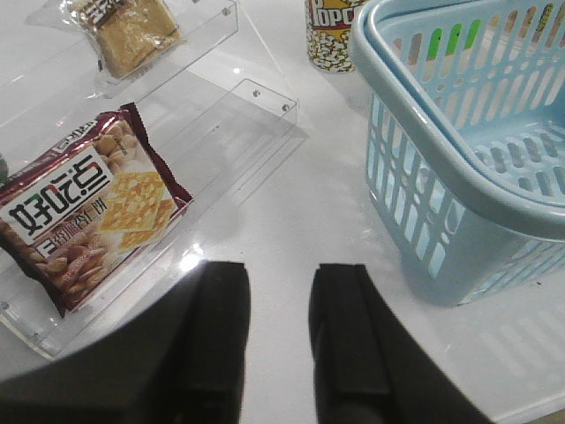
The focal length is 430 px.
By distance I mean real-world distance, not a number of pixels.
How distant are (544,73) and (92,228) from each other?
0.465 metres

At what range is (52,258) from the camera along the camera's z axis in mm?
335

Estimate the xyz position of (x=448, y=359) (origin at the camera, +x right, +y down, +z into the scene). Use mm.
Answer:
(135, 135, 354)

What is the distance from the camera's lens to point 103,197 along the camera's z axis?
352 millimetres

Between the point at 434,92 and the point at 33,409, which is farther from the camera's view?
the point at 434,92

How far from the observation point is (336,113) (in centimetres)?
53.4

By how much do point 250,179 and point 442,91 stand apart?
217 mm

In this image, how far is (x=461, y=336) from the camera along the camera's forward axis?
36.5 centimetres

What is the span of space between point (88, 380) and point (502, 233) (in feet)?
0.832

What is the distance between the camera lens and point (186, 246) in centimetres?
42.3

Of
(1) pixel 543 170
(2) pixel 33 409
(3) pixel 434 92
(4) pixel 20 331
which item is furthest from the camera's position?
(1) pixel 543 170

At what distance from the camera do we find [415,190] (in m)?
0.334

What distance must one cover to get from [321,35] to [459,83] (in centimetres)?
18.8

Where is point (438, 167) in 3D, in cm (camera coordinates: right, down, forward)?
(8.8, -1.4, 24.8)

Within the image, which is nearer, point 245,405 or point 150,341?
point 150,341

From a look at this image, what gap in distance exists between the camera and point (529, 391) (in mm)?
338

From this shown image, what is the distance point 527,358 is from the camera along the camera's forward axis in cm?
35.3

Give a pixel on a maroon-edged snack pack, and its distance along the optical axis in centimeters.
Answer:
(93, 207), 34.7 centimeters
